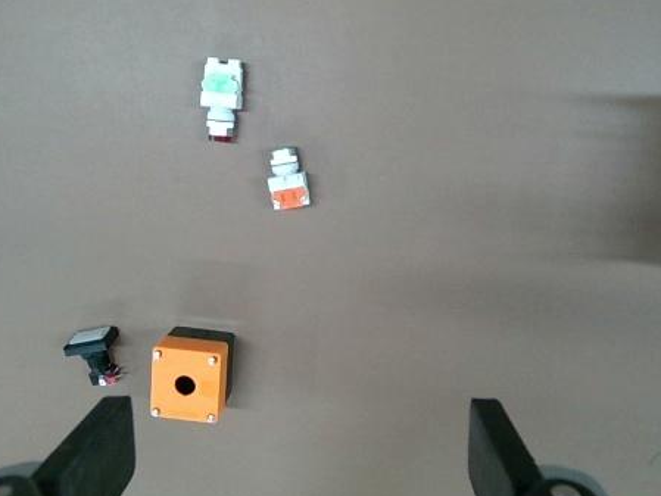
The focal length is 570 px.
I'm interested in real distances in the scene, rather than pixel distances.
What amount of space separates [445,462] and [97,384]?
403 mm

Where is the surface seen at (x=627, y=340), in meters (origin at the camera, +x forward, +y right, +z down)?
(0.619, 0.323, 0.100)

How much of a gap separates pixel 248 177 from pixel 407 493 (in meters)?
0.407

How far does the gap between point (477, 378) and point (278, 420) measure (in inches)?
9.04

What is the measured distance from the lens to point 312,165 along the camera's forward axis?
601 millimetres

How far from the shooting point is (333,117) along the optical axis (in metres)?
0.589

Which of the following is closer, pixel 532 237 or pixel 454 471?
pixel 532 237

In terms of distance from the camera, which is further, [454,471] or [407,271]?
[454,471]

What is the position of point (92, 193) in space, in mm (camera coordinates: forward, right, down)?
(622, -260, -60)

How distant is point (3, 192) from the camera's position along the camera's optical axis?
2.060ft

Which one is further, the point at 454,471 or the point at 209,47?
the point at 454,471

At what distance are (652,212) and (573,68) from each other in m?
0.173

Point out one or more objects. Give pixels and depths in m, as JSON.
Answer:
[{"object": "red button", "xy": [223, 96], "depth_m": 0.566}, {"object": "orange box", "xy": [189, 374], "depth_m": 0.595}, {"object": "black push-button", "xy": [92, 349], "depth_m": 0.628}]

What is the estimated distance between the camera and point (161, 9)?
57.6cm

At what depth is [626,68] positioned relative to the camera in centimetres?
55.9

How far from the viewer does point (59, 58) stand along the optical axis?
593 mm

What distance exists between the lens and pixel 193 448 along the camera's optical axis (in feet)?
2.231

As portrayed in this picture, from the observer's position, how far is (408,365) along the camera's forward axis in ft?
2.102
